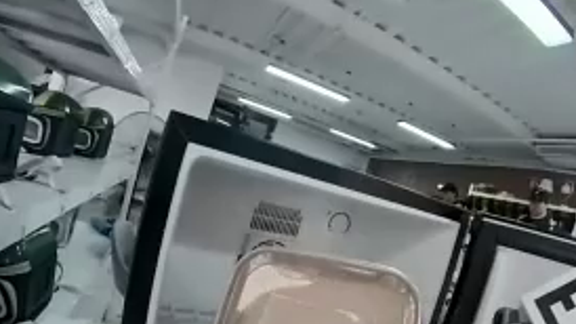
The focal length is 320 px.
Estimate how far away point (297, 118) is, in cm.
440.9
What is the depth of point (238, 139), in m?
0.280
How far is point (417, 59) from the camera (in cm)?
319.4
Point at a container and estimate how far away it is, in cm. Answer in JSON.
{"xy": [320, 306], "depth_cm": 25.5}
